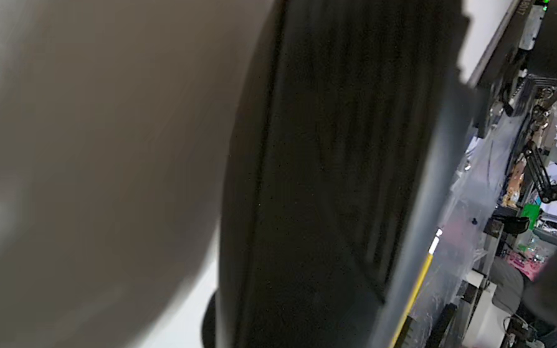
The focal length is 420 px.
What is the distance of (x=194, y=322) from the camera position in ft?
0.390

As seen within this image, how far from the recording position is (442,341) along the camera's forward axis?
1.963 feet

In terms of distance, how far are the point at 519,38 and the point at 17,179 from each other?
15.12 inches

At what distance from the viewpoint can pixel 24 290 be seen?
0.075 meters

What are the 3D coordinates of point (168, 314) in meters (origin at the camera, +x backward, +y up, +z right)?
(-0.109, -0.033, -0.028)

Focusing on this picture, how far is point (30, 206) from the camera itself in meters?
0.068

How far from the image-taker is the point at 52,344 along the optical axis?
8.4 centimetres

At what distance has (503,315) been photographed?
0.920 m

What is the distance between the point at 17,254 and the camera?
0.071 m

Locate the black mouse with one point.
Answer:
(357, 152)

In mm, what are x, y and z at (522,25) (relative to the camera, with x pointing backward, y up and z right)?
(-341, 117, 203)

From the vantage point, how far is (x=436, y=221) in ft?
0.177
